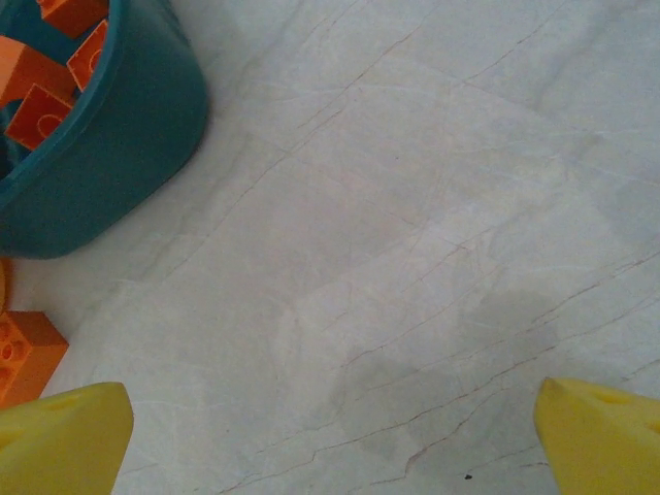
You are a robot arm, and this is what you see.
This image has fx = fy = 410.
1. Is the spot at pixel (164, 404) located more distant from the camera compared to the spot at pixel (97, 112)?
yes
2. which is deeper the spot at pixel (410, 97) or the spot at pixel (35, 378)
spot at pixel (35, 378)
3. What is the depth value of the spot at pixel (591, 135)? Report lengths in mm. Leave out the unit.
134
